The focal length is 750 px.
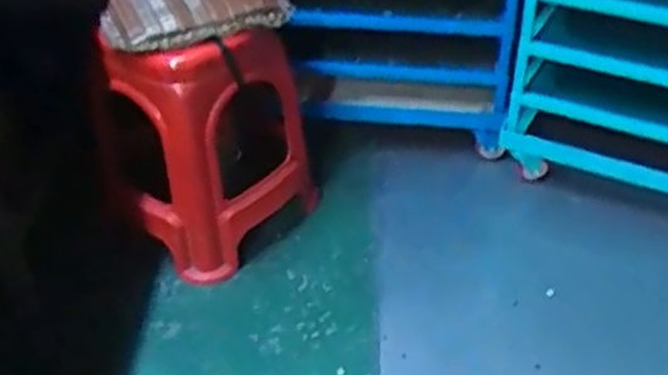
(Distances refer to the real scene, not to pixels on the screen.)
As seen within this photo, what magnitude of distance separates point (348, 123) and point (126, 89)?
1.932 feet

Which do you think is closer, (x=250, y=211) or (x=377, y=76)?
(x=250, y=211)

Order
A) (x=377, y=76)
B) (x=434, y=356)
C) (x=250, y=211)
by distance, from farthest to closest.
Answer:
(x=377, y=76), (x=250, y=211), (x=434, y=356)

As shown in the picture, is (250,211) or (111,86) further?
(250,211)

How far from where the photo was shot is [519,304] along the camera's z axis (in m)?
1.403

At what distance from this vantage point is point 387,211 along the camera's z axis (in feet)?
5.271

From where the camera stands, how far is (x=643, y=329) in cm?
146.3

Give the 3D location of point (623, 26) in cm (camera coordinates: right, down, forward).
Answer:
(55.8, -31.0, 144.3)

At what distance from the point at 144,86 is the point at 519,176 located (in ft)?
2.731

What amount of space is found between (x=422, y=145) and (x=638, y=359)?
0.689 meters

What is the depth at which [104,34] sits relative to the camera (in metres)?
1.309

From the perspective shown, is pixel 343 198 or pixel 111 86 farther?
pixel 343 198

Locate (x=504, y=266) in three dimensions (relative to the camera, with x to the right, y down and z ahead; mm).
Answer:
(340, 158, 1493)

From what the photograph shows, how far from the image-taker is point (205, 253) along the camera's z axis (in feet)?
4.977

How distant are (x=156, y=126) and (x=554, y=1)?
31.53 inches

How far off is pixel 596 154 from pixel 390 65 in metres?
0.525

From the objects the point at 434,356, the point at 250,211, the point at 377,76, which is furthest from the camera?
the point at 377,76

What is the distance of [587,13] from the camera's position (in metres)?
1.431

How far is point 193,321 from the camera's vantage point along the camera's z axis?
1413mm

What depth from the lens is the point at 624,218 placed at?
5.227ft

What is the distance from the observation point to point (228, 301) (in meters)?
1.447

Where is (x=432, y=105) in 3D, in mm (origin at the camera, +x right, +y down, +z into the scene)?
(246, -205, 1879)

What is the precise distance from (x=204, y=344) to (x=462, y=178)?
730 mm
